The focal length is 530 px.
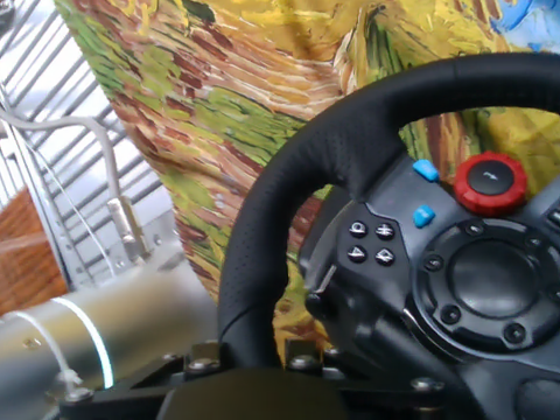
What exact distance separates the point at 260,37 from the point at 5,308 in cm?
88.3

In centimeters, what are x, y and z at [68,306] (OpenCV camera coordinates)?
(-19.9, 9.1, 49.2)

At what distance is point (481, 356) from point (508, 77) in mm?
144

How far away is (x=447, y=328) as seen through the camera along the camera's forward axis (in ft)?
0.776

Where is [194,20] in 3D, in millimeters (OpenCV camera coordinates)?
(-89, -197, 543)

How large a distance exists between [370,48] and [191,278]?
306mm

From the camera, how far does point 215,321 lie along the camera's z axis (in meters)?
0.585

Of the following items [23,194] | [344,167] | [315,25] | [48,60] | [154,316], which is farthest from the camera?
[23,194]

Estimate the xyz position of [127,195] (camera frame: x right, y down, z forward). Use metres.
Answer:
(-0.193, -0.018, 0.662)

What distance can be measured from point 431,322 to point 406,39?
252mm

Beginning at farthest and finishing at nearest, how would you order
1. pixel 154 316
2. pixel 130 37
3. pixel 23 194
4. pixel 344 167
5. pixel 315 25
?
pixel 23 194, pixel 130 37, pixel 154 316, pixel 315 25, pixel 344 167

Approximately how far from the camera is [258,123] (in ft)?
1.694

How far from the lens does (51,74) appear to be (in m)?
0.717

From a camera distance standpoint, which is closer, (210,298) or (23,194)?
(210,298)

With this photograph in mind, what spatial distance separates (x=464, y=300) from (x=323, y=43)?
289mm

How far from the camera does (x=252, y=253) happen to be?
0.909ft

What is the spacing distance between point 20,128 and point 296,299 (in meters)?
0.518

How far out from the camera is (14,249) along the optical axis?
998 mm

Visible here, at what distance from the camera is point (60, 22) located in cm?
68.5

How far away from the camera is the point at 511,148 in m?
0.379

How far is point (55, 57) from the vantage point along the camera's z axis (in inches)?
27.72

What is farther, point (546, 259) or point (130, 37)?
point (130, 37)

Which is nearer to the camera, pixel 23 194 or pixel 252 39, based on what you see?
pixel 252 39
